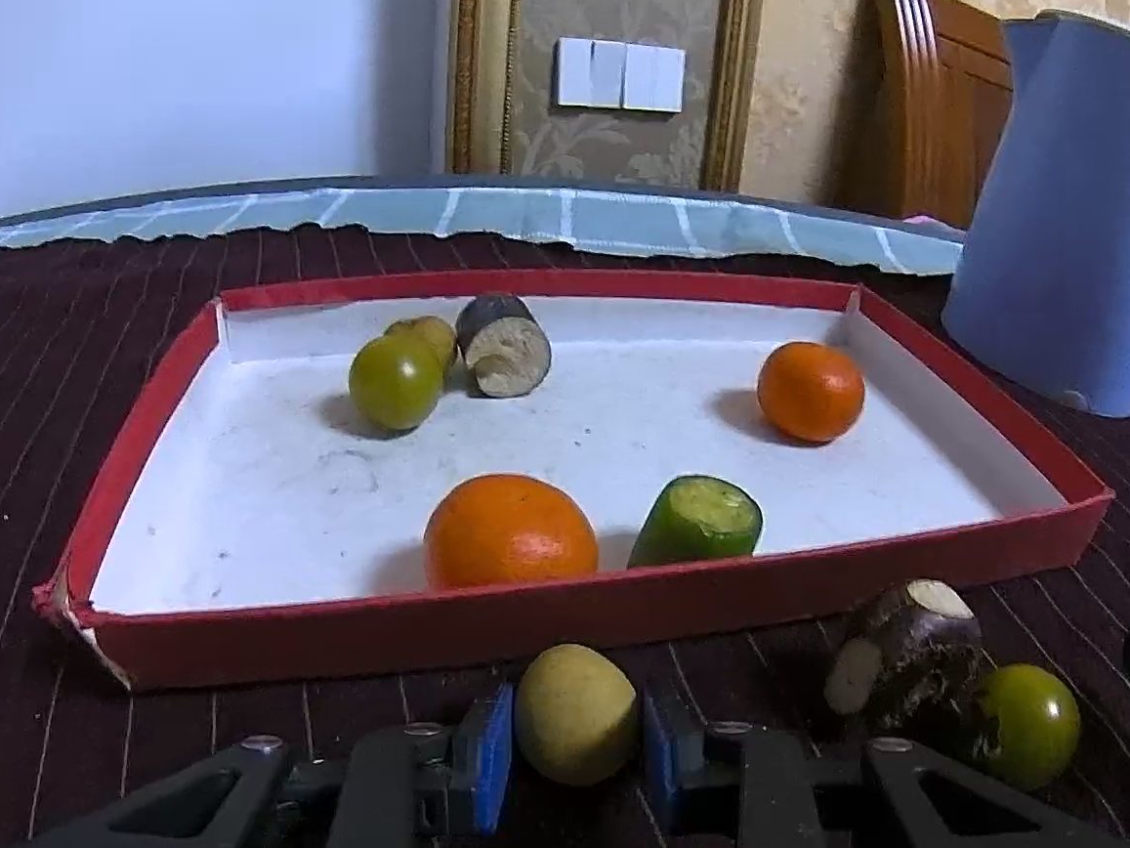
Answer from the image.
What's the green fruit at 396,373's width?
Answer: 1.3 inches
Compare the depth of the red-walled white tray and the small yellow-brown round fruit at 574,717. Which is farther?
Answer: the red-walled white tray
Report the depth value at the wooden headboard.
Answer: 35.0 inches
